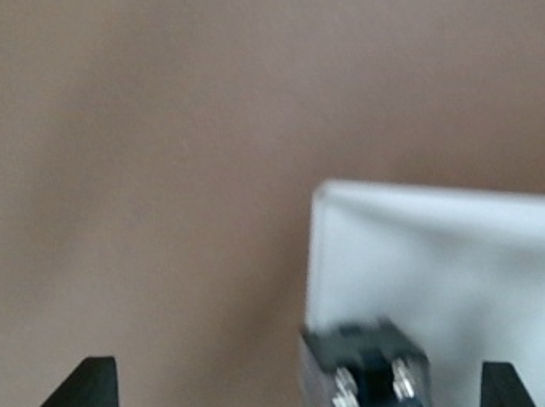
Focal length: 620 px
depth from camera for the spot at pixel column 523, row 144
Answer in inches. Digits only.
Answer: 12.6
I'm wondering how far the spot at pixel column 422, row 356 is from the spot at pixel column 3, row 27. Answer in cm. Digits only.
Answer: 29.8
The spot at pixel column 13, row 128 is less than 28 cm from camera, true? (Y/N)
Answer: N.
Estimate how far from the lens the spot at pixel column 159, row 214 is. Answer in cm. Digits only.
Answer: 36.1
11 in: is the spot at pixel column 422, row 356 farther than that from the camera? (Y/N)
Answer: N.
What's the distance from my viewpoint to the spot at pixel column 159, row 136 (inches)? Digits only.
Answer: 13.8
